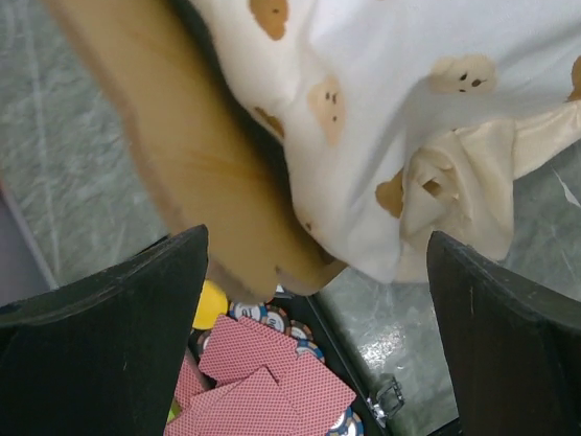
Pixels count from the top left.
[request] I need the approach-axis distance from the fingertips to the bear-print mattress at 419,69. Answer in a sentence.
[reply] Depth-wise, along the approach, the bear-print mattress at 419,69 lies in front of the fingers by 0.084 metres.
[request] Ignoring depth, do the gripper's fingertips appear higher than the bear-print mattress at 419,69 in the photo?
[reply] No.
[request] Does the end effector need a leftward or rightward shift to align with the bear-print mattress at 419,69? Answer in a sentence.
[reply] Compared with the jaws, the bear-print mattress at 419,69 is off to the right.
